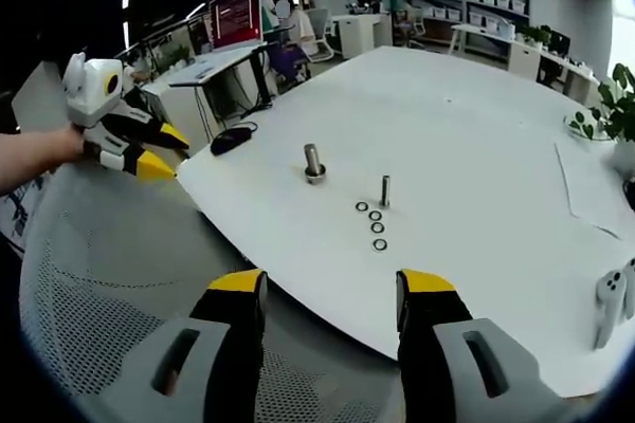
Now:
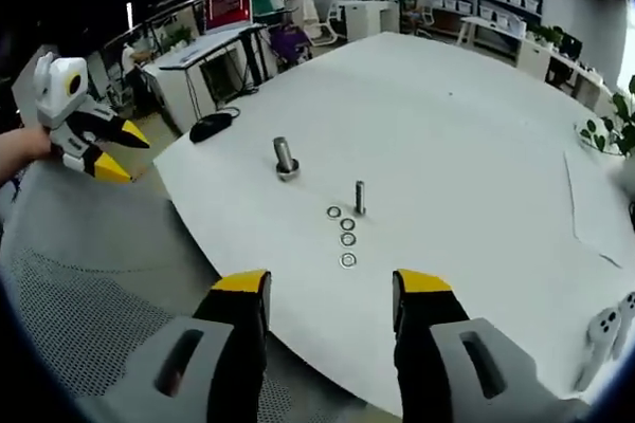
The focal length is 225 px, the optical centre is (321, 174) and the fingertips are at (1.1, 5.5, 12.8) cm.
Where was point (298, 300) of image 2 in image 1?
[337, 284]
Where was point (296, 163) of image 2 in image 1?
[323, 168]
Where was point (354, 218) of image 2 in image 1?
[380, 210]
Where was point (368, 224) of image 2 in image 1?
[394, 214]
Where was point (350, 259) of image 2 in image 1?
[381, 244]
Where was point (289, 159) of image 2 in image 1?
[317, 164]
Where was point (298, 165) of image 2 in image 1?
[325, 170]
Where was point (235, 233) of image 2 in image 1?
[271, 233]
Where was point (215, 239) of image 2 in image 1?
[252, 242]
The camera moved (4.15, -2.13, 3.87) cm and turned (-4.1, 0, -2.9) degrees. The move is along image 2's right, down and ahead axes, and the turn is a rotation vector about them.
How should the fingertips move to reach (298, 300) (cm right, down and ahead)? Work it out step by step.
Match in image 1: (337, 284)
Lens distortion: too large to triangulate
Estimated depth ~ 21.1 cm
Right of the camera ~ -2.4 cm
Down from the camera ~ 13.5 cm
Offset = (right, down, depth) - fingertips = (-2.4, 13.5, 21.1) - (1.1, 5.5, 12.8) = (-3.5, 8.0, 8.3) cm
Between the fingers? no
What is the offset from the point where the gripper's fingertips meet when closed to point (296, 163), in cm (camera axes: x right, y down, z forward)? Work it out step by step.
Match in image 1: (323, 168)
Lens distortion: small
With the camera's turn undone = (323, 168) rotated by (4.1, 0, 2.9) degrees = (324, 152)
Disparity in x = 324 - 296 = 28 px
Pixels from centre = 324 - 321 = 3 px
Depth = (focal length * move right - pixels from centre * move ahead) / disparity = (225 * 4.15 - 3 * 3.87) / 28 = (933.75 - 11.61) / 28 = 922.14 / 28 = 32.9 cm
Right of the camera = (x - centre x) * depth / focal length = (296 - 321) * 32.9 / 225 = -3.7 cm
Down from the camera = (y - centre y) * depth / focal length = (163 - 174) * 32.9 / 225 = -1.6 cm
Offset = (right, down, depth) - fingertips = (-3.7, -1.6, 32.9) - (1.1, 5.5, 12.8) = (-4.8, -7.1, 20.1) cm
Between the fingers? no
